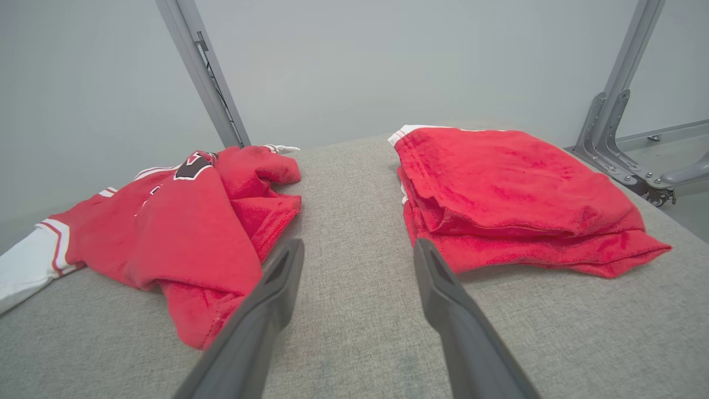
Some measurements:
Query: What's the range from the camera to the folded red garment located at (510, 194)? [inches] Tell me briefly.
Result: Close to 7.6 inches.
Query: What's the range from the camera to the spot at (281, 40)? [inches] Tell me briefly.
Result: Close to 21.7 inches.
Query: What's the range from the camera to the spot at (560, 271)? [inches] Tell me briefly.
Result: Close to 7.3 inches.
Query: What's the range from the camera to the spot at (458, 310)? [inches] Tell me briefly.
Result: Close to 2.9 inches.
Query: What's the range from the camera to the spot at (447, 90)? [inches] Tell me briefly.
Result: Close to 26.2 inches.
